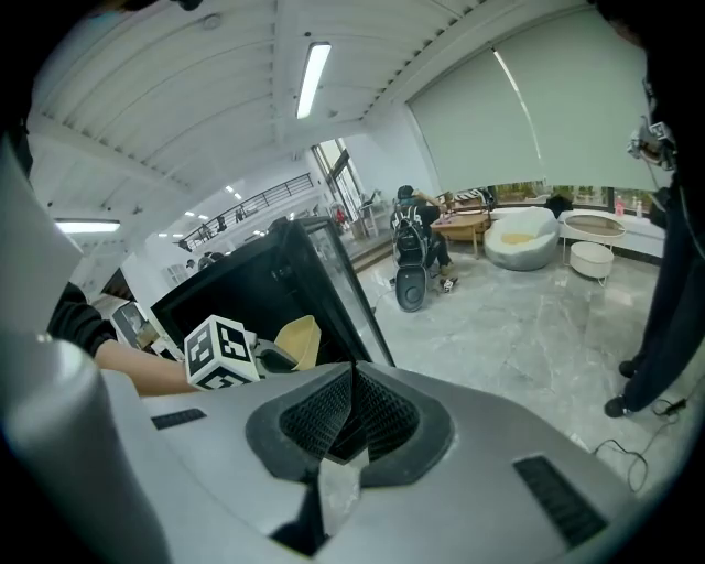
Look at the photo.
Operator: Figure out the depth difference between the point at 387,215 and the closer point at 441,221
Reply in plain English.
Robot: The point at 387,215 is 165 cm farther back.
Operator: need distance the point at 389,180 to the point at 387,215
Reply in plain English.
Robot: About 82 cm apart.
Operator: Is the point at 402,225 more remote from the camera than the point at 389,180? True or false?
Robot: false
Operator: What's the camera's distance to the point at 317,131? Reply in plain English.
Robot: Looks like 267 cm.
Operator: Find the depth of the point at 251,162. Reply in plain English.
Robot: The depth is 250 cm.
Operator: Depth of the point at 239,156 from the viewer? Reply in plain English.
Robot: Approximately 226 cm.
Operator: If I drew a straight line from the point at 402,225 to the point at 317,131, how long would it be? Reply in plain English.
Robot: It comes to 301 cm.
